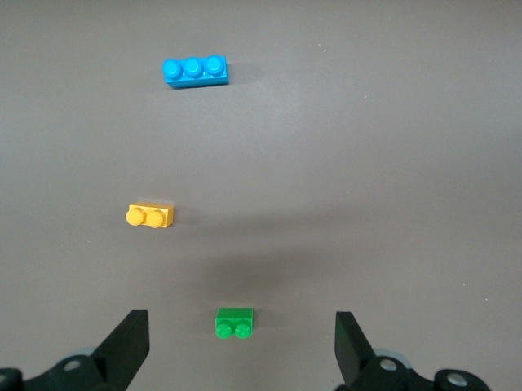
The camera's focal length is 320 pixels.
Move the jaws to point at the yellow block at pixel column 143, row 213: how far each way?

Left: 7.0 in, up: 0.4 in.

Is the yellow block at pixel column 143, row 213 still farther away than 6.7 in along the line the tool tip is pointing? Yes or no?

Yes.

